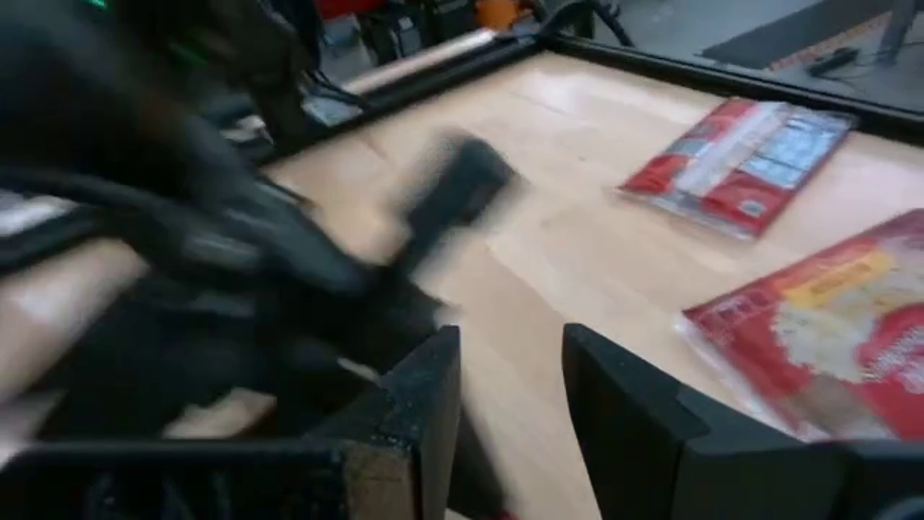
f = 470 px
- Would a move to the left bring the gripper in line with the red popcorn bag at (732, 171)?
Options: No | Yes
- No
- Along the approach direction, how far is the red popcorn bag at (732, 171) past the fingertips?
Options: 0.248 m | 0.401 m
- 0.248 m
